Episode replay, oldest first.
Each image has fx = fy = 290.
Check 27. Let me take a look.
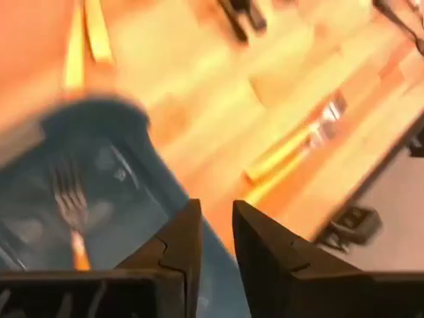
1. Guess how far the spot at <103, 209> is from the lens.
It's about 293 mm away.
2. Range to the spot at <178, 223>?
I'd estimate 82 mm.
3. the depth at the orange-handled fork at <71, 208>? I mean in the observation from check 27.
281 mm, roughly.
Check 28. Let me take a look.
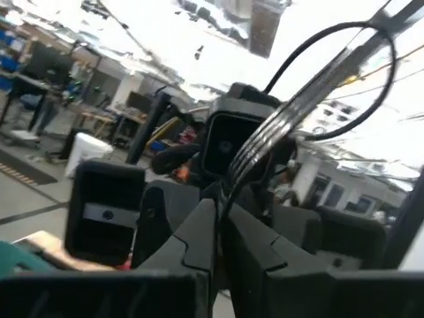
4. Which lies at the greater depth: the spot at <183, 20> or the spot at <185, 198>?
The spot at <183, 20> is deeper.
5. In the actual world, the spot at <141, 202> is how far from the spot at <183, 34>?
It comes to 5042 mm.
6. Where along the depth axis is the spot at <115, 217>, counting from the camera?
168 mm.
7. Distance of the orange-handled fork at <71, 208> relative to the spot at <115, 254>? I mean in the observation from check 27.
About 68 mm apart.
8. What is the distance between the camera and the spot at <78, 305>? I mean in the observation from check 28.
34 mm.
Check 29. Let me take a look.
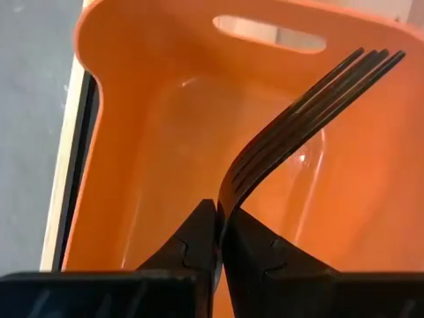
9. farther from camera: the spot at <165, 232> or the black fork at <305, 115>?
The spot at <165, 232>, I'd say.
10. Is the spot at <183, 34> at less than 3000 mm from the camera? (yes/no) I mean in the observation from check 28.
no
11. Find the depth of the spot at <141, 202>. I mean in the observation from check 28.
Close to 171 mm.
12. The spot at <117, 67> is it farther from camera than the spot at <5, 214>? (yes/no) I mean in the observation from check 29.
no
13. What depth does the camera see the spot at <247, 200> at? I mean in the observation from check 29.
Somewhere near 247 mm.
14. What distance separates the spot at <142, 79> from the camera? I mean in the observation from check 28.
I'd say 5365 mm.
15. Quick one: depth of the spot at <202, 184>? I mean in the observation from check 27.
The spot at <202, 184> sits about 340 mm away.
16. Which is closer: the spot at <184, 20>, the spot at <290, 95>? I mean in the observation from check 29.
It's the spot at <184, 20>.
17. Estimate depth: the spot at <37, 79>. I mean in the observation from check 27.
It's about 267 mm away.
